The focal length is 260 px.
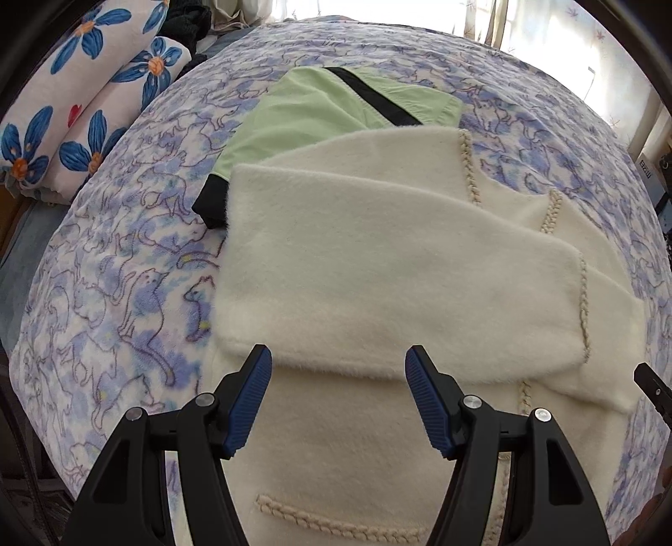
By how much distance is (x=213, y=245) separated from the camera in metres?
0.26

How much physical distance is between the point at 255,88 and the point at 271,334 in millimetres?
464

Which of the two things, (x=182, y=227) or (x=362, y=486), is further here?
(x=182, y=227)

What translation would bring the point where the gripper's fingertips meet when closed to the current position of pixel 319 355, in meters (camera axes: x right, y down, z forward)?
(-0.011, 0.020, 0.063)

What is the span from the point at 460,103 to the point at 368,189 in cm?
20.9

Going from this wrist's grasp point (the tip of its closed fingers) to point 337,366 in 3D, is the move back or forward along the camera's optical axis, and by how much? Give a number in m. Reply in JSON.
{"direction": "forward", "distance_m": 0.061}

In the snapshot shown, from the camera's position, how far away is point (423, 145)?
23.1 cm

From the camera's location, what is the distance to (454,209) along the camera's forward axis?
0.730 ft

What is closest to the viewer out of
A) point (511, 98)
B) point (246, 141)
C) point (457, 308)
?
point (457, 308)

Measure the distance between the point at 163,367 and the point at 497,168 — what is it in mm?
478

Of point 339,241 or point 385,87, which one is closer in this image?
point 339,241

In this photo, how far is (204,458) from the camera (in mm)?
45

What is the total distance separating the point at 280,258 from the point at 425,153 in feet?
0.59

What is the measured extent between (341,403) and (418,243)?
149 mm

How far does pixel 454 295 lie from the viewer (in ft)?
0.68

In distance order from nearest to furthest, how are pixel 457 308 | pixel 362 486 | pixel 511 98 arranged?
1. pixel 362 486
2. pixel 457 308
3. pixel 511 98

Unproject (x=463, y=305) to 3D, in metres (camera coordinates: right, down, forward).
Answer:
(0.113, 0.019, 0.205)

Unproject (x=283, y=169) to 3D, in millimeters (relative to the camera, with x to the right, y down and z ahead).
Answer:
(-51, -115, 237)

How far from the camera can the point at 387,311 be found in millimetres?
204

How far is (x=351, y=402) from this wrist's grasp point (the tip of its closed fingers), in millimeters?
78

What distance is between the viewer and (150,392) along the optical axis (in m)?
0.20

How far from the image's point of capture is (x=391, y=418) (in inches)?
6.96

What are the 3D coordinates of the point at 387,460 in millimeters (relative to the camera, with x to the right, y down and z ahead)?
(41, 136, 164)

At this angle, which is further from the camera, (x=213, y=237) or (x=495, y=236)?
(x=213, y=237)

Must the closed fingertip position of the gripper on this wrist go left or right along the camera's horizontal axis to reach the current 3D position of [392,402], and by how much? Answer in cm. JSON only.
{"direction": "right", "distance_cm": 4.5}

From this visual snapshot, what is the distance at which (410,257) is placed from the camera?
0.708 feet

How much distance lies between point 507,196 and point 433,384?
28.9cm
